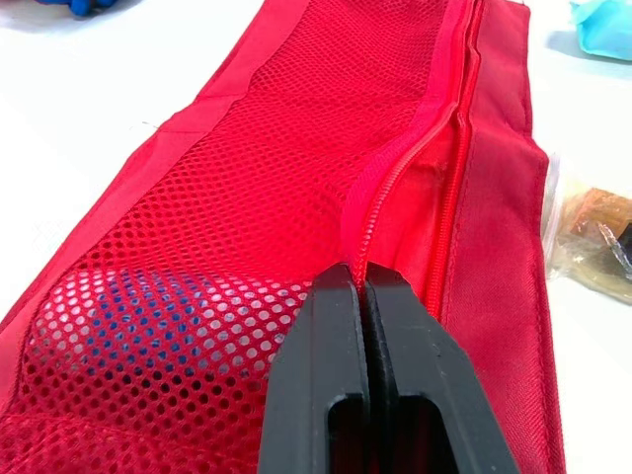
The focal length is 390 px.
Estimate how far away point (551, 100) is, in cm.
21.3
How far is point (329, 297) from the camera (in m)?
0.073
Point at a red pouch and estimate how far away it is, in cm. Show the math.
Location: (247, 148)
Endpoints: (67, 237), (539, 237)
Size in the image = 539 - 67 = 472 px
Real size: about 18.2 cm
Distance from the camera = focal length * real size / size in the image = 390 * 18.2 / 472 = 15.0 cm
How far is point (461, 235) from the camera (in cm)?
13.5
